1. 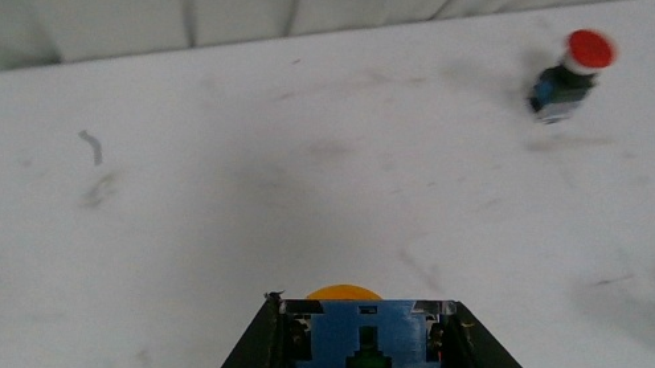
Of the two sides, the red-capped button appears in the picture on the right.
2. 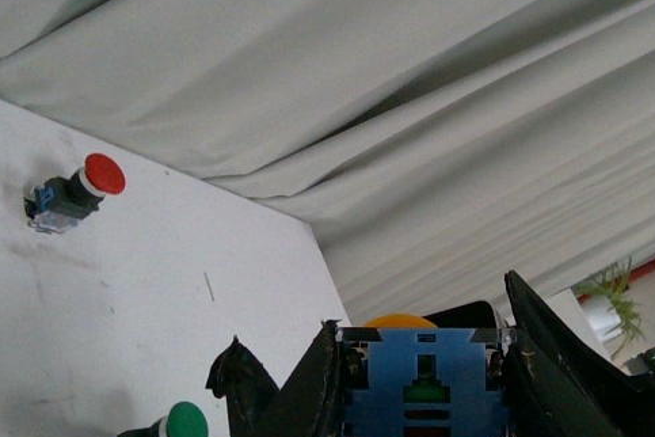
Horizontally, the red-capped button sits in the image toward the left.
